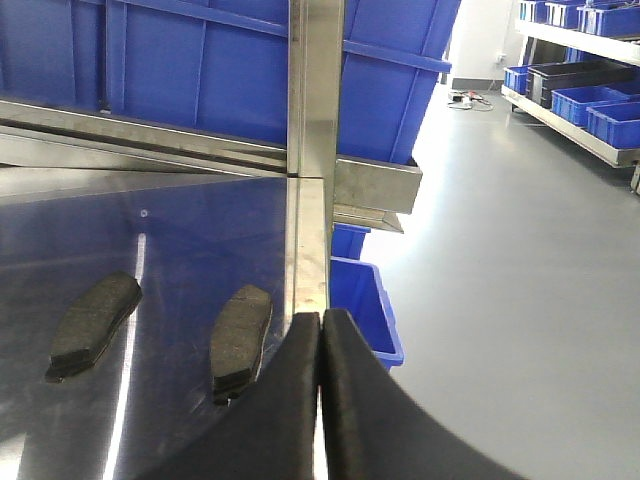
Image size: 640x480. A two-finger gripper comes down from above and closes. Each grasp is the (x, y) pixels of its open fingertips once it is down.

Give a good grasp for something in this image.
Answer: [[57, 316], [136, 321]]

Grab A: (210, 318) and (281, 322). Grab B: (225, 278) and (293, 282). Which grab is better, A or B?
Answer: A

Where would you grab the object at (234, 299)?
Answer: [[200, 334], [280, 342]]

